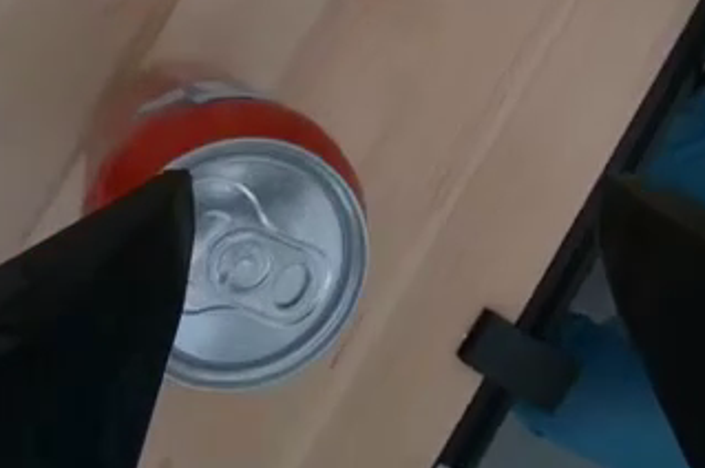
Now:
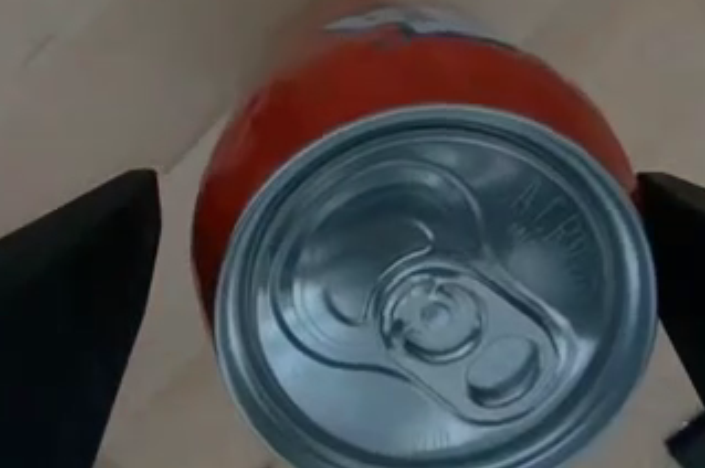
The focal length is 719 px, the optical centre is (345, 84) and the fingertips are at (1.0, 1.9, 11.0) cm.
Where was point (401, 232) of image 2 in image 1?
[212, 222]
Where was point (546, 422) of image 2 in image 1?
[326, 312]
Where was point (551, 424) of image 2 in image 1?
[329, 312]
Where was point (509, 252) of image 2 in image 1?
[277, 217]
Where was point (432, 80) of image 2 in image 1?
[212, 129]
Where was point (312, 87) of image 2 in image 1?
[136, 151]
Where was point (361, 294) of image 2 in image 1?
[197, 264]
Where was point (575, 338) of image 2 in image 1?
[328, 257]
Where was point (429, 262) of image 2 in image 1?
[232, 234]
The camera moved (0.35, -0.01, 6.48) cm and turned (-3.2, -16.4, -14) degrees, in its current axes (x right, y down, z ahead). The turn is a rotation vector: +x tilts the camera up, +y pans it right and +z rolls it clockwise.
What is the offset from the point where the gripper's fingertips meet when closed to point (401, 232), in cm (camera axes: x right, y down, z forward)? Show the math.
In image 1: (212, 222)
Lens distortion: small
Corrected for the turn = (212, 222) rotated by (3.2, 16.4, 14) degrees = (394, 168)
Shift in y = 168 − 232 = -64 px
Pixels from centre = 168 − 84 = 84 px
Depth = (focal length × move down − pixels from centre × move ahead) / shift = (719 × (-0.01) − 84 × 6.48) / (-64) = (-7.19 − 544.32) / (-64) = -551.51 / (-64) = 8.6 cm
Right of the camera = (x − centre x) × depth / focal length = (401 − 345) × 8.6 / 719 = 0.7 cm
Down from the camera = (y − centre y) × depth / focal length = (232 − 84) × 8.6 / 719 = 1.8 cm
From the fingertips = (right, down, depth) − fingertips = (0.7, 1.8, 8.6) − (1.0, 1.9, 11.0) = (-0.3, -0.1, -2.4) cm
Would closing now pinch that exact spot? yes
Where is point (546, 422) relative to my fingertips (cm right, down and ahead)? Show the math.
In image 1: (326, 312)
Lens distortion: small
Corrected for the turn = (326, 312) rotated by (3.2, 16.4, 14) degrees = (481, 287)
Shift in y = 287 − 422 = -135 px
Pixels from centre = 287 − 84 = 203 px
Depth = (focal length × move down − pixels from centre × move ahead) / shift = (719 × (-0.01) − 203 × 6.48) / (-135) = (-7.19 − 1315.44) / (-135) = -1322.63 / (-135) = 9.8 cm
Right of the camera = (x − centre x) × depth / focal length = (546 − 345) × 9.8 / 719 = 2.7 cm
Down from the camera = (y − centre y) × depth / focal length = (422 − 84) × 9.8 / 719 = 4.6 cm
From the fingertips = (right, down, depth) − fingertips = (2.7, 4.6, 9.8) − (1.0, 1.9, 11.0) = (1.7, 2.7, -1.2) cm
Would closing now pinch that exact spot? no
